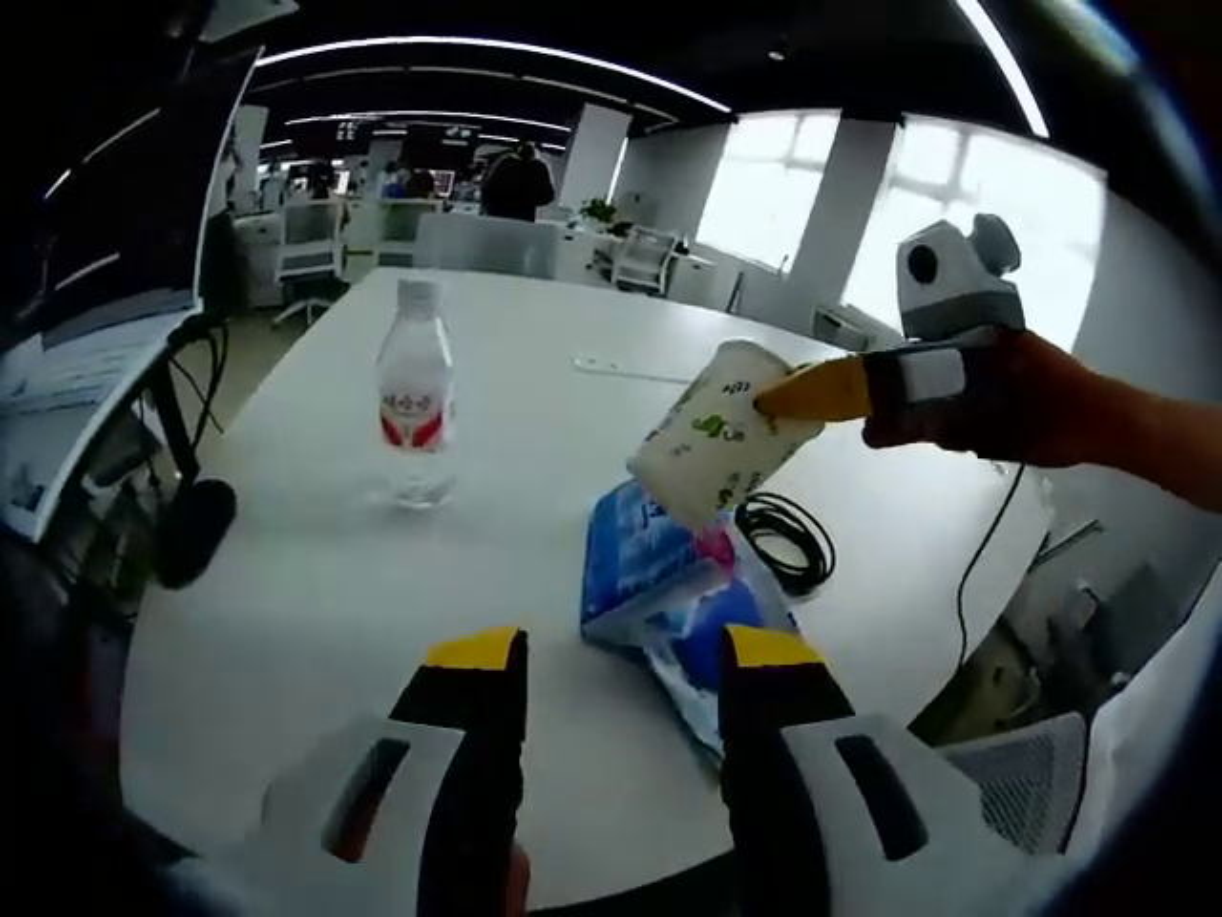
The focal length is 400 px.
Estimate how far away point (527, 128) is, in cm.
434.6
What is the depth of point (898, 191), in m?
1.873
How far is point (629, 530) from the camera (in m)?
0.274
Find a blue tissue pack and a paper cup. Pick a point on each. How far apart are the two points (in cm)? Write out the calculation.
Blue tissue pack: at (663, 587), depth: about 21.5 cm
Paper cup: at (715, 447), depth: about 16.6 cm
Difference across the image: about 7.8 cm
Depth difference = 21.5 - 16.6 = 4.9 cm
Distance = sqrt(difference across the image^2 + depth difference^2) = sqrt(7.8^2 + 4.9^2) = 9.2 cm
